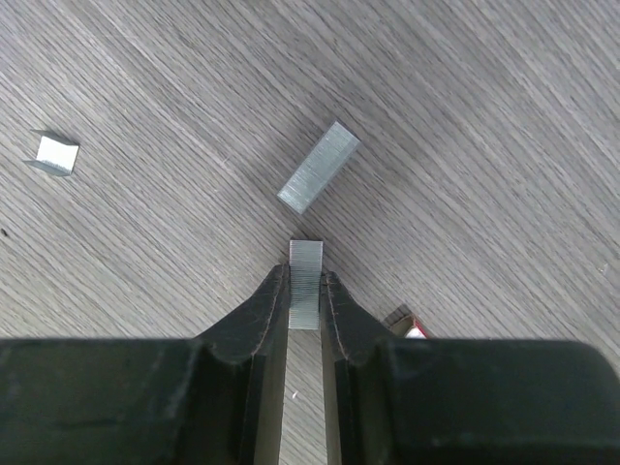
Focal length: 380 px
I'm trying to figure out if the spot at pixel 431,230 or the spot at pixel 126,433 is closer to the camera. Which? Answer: The spot at pixel 126,433
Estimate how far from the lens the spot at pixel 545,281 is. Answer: 150 mm
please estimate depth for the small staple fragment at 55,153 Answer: 143 mm
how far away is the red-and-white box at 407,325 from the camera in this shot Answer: 151 mm
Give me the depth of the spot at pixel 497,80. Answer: 136 mm
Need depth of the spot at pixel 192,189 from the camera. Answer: 146 mm
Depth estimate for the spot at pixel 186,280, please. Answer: 154 mm
